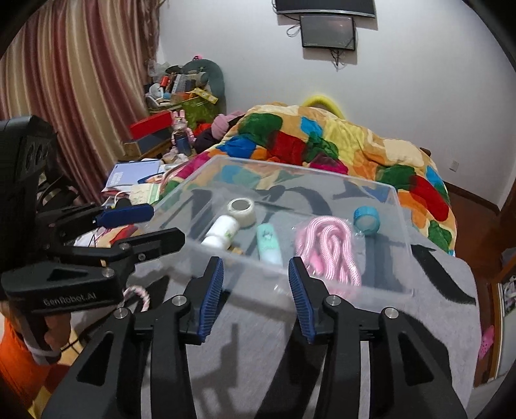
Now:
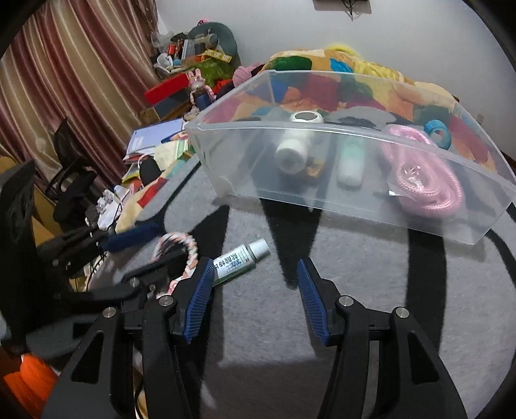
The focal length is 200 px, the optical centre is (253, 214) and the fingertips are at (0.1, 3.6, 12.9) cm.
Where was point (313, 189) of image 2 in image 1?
[229, 273]
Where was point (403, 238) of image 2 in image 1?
[291, 321]
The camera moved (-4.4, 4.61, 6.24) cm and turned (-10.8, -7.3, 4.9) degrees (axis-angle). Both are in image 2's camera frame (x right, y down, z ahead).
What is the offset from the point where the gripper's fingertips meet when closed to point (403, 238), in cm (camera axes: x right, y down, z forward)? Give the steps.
Same point in image 1: (291, 321)
Lens distortion: too large to triangulate
Estimated depth ≈ 11.5 cm
Right of the camera ≈ 11.0 cm
Down from the camera ≈ 1.8 cm
From the fingertips = (right, down, depth) − fingertips = (11.0, 1.8, 11.5) − (0.1, 3.6, 12.9) = (10.9, -1.8, -1.4) cm
If I closed now, would that point be between the fingertips? no
